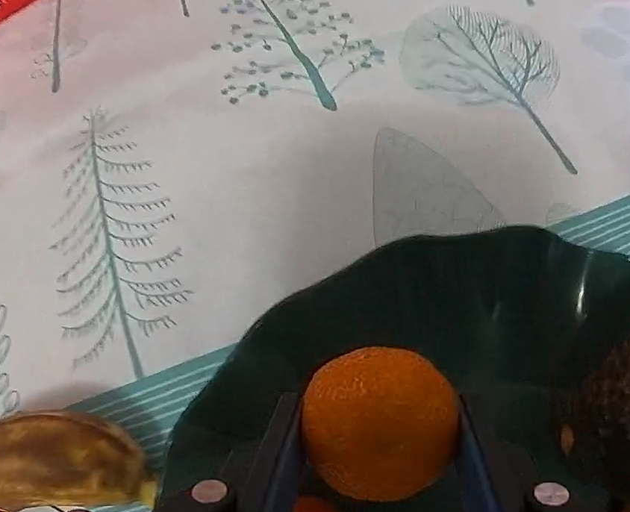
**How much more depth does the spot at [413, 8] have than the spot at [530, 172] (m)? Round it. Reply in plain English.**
The spot at [413, 8] sits 0.05 metres further back.

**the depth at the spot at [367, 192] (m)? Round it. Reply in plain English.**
Estimated at 0.19 metres.

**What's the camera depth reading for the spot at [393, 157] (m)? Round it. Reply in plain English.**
Roughly 0.20 metres.

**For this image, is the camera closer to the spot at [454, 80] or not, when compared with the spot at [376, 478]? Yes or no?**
No.

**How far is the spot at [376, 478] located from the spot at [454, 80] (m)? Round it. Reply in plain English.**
It's about 0.19 metres.

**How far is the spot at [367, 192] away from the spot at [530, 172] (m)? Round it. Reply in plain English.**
Roughly 0.08 metres in a straight line.

